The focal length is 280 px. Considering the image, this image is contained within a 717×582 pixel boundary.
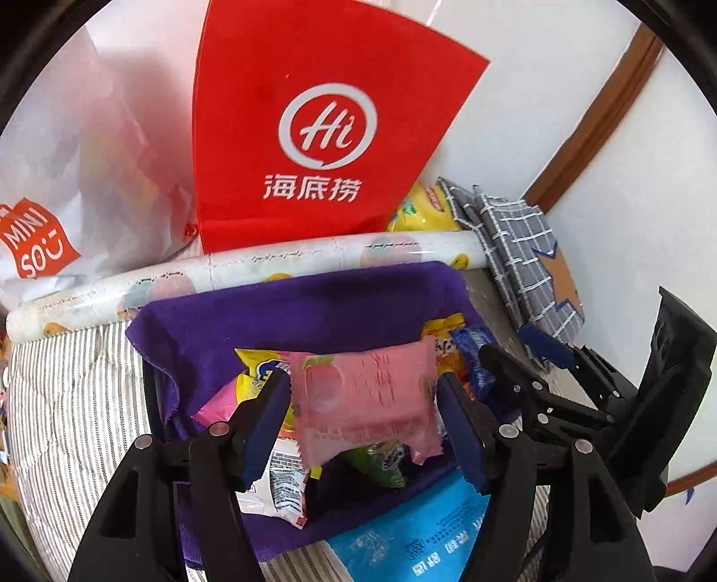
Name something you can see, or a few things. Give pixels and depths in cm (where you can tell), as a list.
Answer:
- pink snack packet (363, 399)
- purple cloth (287, 309): 25.5 cm
- light blue packet (403, 533): 13.3 cm

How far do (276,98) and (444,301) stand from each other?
278mm

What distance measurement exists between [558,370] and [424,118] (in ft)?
1.338

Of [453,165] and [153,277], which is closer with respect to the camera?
[153,277]

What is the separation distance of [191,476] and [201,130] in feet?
0.717

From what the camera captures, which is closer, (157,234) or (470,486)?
(470,486)

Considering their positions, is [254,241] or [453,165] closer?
[254,241]

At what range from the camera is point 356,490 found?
173 mm

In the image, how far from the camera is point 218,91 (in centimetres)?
13.0

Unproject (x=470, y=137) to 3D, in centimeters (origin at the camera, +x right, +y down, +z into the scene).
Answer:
(17.8, -28.2, 37.7)

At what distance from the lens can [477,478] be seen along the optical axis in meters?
0.064

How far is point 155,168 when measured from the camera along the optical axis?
0.183 meters

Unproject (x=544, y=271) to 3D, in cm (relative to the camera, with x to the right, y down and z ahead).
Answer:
(34.1, -6.4, 44.0)

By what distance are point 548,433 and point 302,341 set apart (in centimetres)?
20.9

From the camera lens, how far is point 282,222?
0.270m

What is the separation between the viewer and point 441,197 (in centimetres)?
42.1

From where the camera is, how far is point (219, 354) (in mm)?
213

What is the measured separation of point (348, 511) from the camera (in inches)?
6.20
